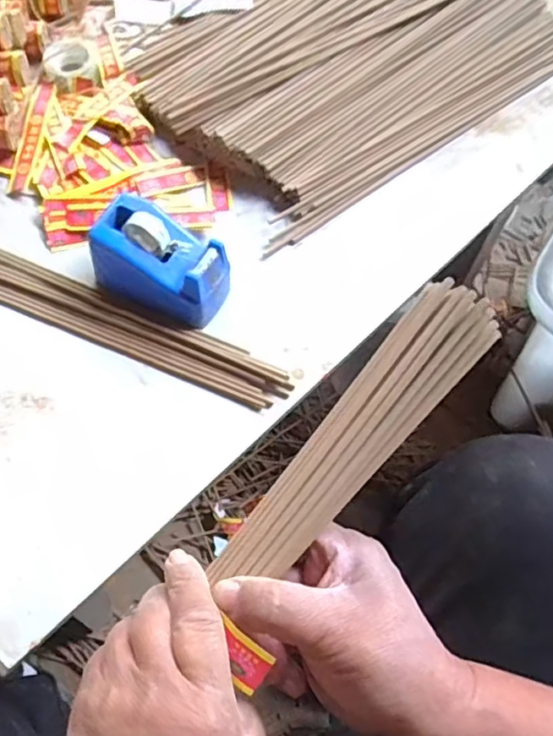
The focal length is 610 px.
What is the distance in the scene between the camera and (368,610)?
0.780 ft

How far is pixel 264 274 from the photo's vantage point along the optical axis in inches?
19.93

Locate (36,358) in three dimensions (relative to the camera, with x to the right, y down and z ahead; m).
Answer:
(-0.180, -0.005, 0.443)

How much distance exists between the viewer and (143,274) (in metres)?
0.446

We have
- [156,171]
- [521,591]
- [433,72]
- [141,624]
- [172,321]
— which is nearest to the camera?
[141,624]

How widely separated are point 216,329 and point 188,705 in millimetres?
313

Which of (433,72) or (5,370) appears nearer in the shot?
(5,370)

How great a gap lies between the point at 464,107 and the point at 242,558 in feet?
1.625

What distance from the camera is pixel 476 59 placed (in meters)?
0.624

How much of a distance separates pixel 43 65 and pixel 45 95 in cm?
2.9

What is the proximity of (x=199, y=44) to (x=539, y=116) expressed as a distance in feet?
0.988

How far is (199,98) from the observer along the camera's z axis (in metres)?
0.552

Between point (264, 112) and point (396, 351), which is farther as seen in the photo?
point (264, 112)

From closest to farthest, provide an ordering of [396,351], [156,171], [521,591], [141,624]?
[141,624]
[396,351]
[521,591]
[156,171]

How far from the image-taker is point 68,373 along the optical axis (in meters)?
0.442

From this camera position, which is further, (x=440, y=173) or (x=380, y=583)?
(x=440, y=173)

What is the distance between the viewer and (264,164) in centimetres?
53.3

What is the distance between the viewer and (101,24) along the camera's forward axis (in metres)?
0.626

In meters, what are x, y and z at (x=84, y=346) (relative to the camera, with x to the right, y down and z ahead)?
(-0.146, -0.013, 0.450)

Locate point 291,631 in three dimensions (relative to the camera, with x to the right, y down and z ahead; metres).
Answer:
(0.006, 0.103, 0.224)

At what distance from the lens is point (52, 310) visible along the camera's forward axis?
1.509 feet

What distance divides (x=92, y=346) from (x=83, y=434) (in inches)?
2.75

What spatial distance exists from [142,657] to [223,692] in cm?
3.5
